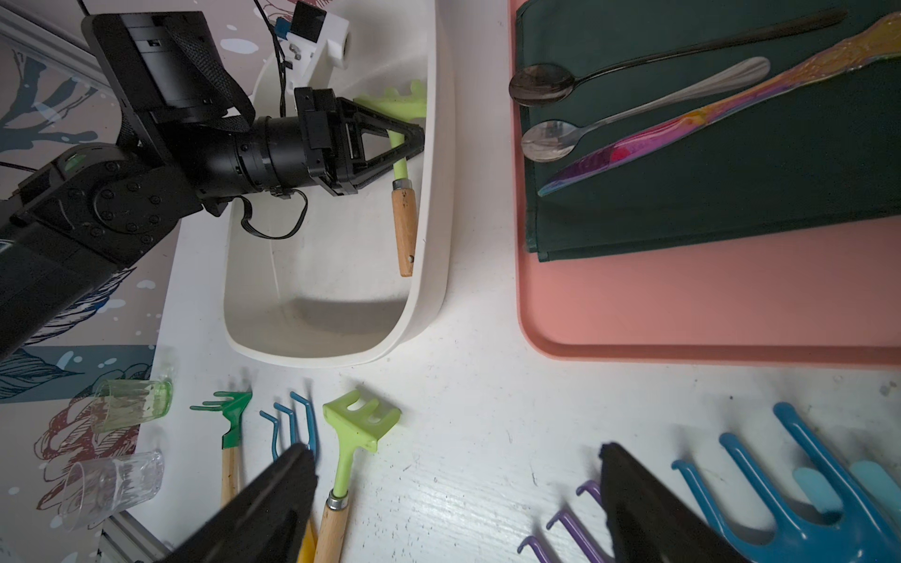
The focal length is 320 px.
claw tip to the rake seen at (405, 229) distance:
23.0 cm.
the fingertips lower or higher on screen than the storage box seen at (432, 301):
Lower.
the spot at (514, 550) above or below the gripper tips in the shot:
Below.
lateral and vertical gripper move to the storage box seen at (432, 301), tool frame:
Left 1.8 cm and down 4.8 cm.
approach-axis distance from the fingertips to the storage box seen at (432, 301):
16.9 cm.
